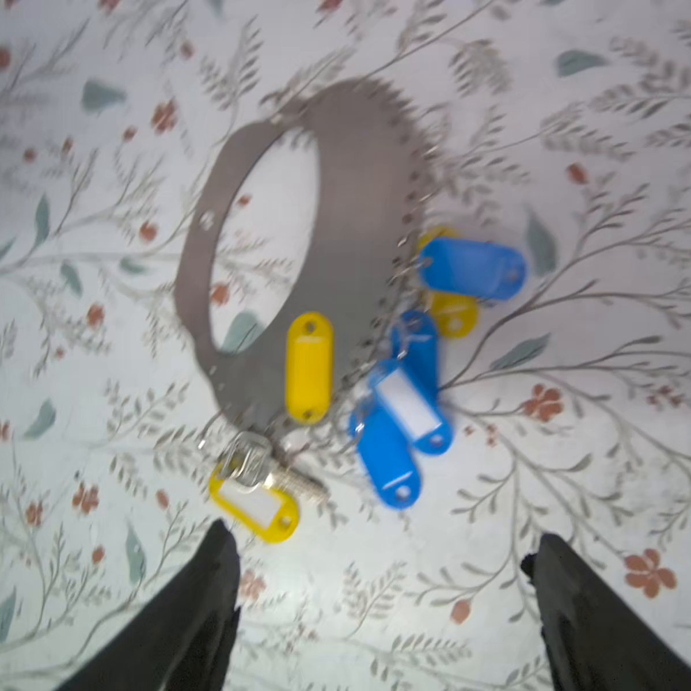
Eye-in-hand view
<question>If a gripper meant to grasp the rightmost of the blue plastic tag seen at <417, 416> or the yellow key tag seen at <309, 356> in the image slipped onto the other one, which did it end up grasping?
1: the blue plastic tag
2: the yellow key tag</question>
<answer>2</answer>
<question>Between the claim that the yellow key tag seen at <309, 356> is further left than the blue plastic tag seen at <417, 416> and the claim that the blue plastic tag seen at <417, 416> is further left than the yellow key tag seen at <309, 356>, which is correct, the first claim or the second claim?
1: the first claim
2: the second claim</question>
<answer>1</answer>
